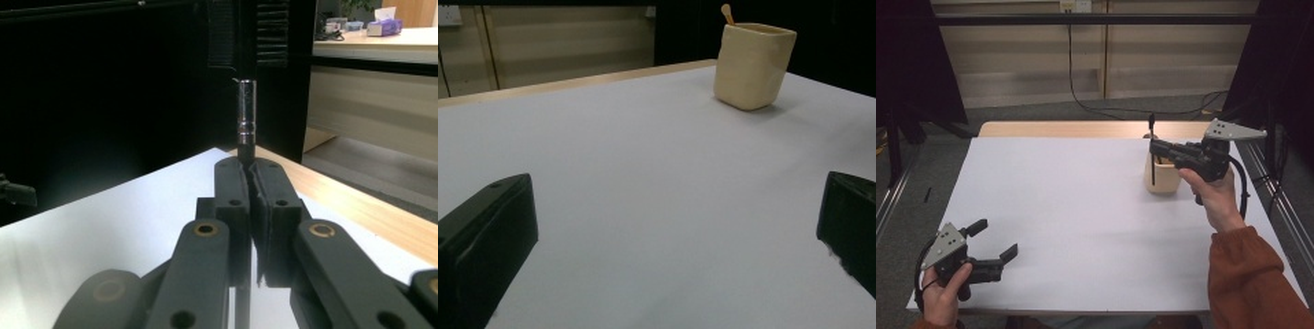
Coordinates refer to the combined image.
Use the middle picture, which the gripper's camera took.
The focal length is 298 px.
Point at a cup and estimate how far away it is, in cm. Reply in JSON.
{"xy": [755, 65], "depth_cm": 40.4}
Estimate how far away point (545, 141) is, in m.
0.329
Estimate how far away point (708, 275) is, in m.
0.199
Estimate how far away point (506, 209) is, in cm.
7.3
